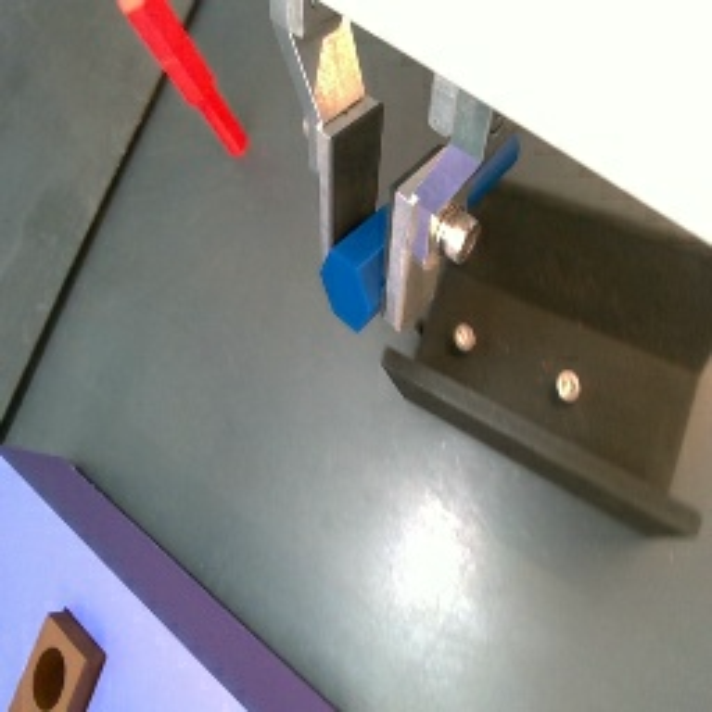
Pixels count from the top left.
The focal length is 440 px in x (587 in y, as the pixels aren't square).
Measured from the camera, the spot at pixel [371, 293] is 14.6 cm away.
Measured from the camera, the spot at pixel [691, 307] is 17.9 cm away.
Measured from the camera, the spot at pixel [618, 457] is 19.0 cm away.
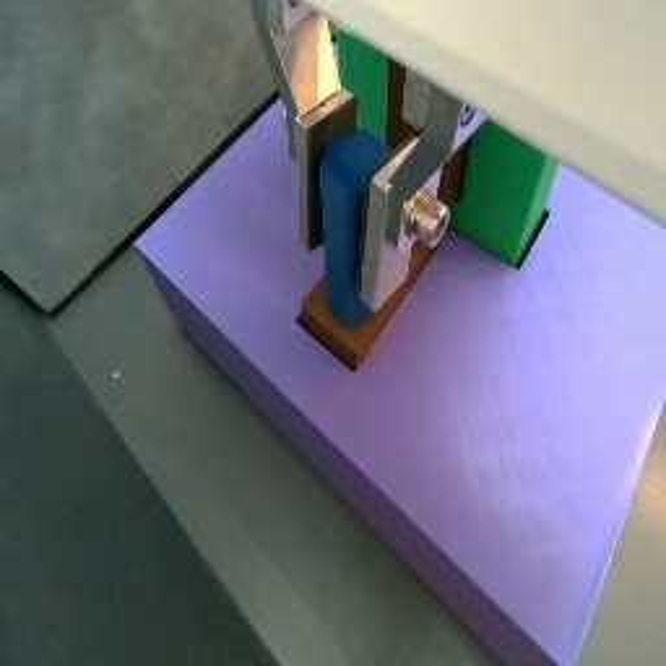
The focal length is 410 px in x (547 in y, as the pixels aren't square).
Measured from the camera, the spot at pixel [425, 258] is 18.4 cm away.
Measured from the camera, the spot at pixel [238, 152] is 24.1 cm away.
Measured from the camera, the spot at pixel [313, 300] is 17.6 cm away.
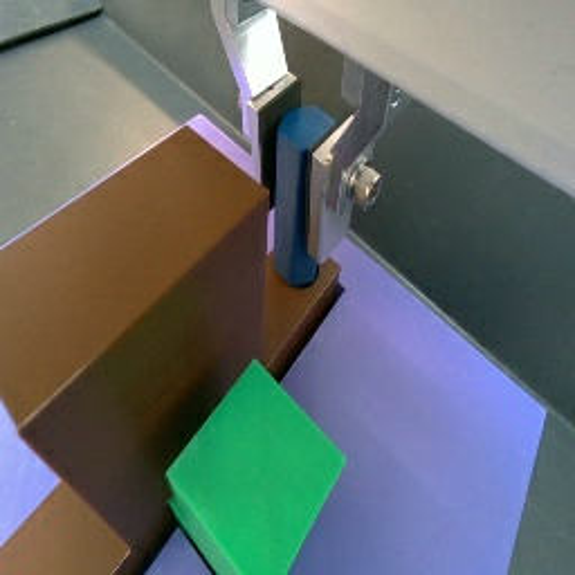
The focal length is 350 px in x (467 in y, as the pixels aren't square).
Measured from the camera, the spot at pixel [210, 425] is 8.5 cm away.
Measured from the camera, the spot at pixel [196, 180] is 7.9 cm away.
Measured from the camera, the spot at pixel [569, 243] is 19.6 cm away.
